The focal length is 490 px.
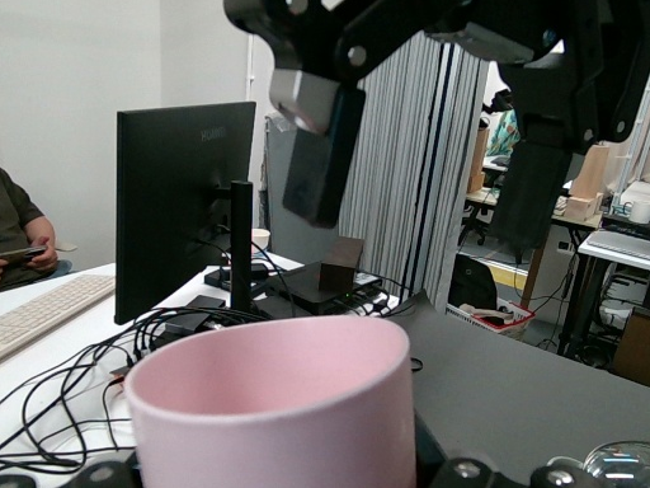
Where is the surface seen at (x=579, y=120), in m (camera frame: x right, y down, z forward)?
(0.113, -0.055, 0.218)

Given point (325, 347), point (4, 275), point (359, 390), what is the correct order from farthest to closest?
point (4, 275) → point (325, 347) → point (359, 390)

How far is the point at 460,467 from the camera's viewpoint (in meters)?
0.112

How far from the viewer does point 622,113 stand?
0.228 meters

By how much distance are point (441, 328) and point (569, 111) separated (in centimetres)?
98.4

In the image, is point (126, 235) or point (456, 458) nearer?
point (456, 458)

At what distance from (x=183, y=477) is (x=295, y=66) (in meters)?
0.135

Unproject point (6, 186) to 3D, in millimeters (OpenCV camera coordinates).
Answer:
(-1096, -199, 1695)

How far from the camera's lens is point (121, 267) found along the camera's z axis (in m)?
0.719

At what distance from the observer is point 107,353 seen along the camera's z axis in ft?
3.035

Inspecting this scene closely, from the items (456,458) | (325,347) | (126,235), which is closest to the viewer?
(456,458)

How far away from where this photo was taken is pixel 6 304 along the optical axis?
1.075 m

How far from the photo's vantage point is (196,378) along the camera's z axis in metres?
0.136

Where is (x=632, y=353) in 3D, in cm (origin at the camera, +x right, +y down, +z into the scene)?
(154.2, 55.0, 242.0)

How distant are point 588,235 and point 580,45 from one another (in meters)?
2.426

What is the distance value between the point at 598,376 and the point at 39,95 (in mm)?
2287

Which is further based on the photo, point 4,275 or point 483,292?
point 483,292

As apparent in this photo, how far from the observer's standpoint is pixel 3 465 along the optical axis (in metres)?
0.647

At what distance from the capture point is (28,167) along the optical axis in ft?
7.015

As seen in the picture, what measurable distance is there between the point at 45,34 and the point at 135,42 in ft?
1.401

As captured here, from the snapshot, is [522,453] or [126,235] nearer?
[126,235]

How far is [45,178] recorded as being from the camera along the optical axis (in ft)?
7.230

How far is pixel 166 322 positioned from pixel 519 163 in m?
0.851
